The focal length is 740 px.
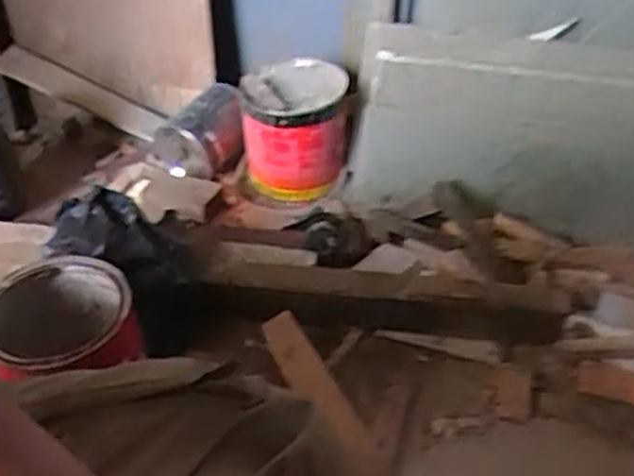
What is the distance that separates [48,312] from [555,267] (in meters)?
0.616

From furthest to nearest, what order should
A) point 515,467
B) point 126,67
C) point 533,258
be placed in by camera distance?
point 126,67 > point 533,258 > point 515,467

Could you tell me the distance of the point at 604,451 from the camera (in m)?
0.762

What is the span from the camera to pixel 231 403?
1.259ft

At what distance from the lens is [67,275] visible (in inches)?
30.35

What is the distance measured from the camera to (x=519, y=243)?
0.989 meters

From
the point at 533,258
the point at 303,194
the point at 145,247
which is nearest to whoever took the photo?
the point at 145,247

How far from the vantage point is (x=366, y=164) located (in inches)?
44.46

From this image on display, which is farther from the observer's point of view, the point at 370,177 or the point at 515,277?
the point at 370,177

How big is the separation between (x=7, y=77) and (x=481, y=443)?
3.038 feet

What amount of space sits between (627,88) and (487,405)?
504mm

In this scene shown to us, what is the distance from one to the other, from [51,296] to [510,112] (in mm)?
668

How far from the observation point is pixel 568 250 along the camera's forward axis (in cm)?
97.3

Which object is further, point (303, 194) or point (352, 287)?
point (303, 194)

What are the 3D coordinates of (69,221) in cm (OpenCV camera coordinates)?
(-28.6, -1.9, 84.4)

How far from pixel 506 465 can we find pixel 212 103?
648mm

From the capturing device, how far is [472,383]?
32.17 inches

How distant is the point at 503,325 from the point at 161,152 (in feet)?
1.945

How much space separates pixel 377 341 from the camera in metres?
0.875

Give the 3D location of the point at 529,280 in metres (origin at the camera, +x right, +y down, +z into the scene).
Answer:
(0.261, 0.052, 0.925)

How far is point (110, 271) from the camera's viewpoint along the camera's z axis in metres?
0.758

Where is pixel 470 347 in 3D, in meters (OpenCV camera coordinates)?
(0.181, 0.129, 0.884)

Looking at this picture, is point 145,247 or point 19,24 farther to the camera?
point 19,24
